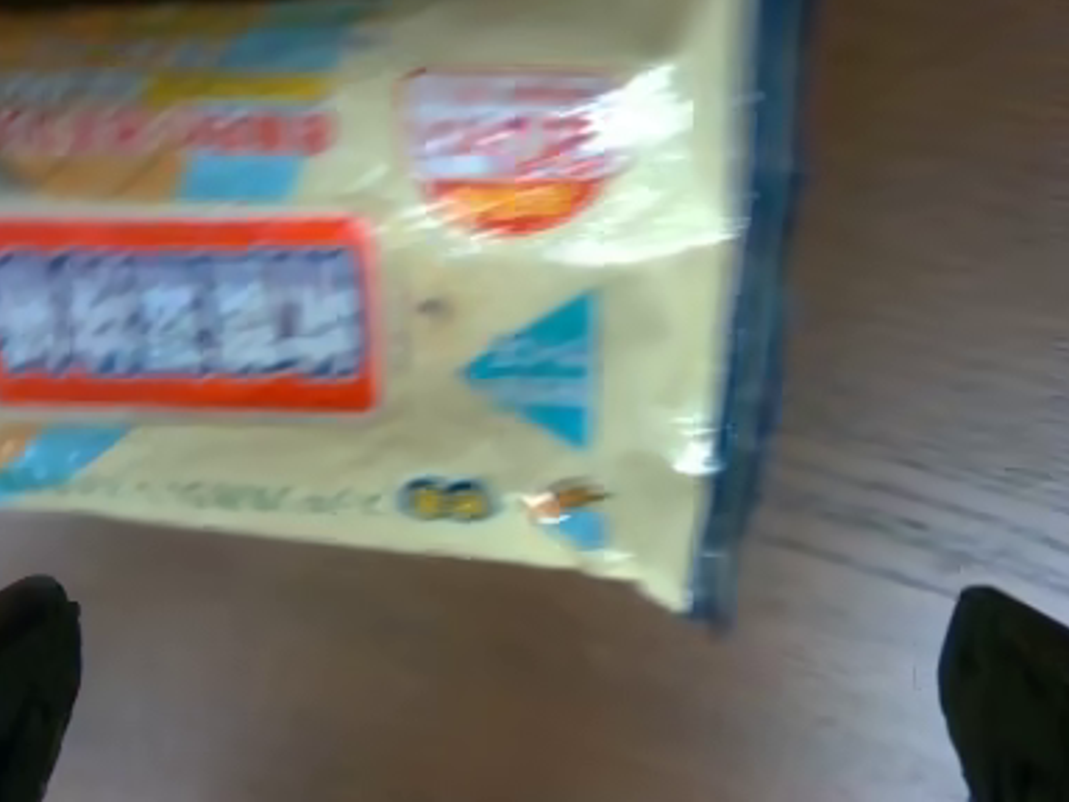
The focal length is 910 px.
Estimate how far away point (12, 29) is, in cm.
17.7
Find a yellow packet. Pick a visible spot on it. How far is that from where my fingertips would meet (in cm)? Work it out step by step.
Where the fingertips would meet: at (505, 629), depth ≈ 9.5 cm
Yellow packet: at (324, 302), depth ≈ 17.4 cm
Forward = object depth − fingertip depth = 17.4 − 9.5 = 7.9 cm
Right of the fingertips ≈ -3.5 cm
Down from the fingertips ≈ -3.4 cm
Distance = √(forward² + right² + down²) = √(7.9² + (-3.5)² + (-3.4)²) = 9.3 cm
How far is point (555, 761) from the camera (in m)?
0.241
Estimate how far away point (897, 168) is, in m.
0.172
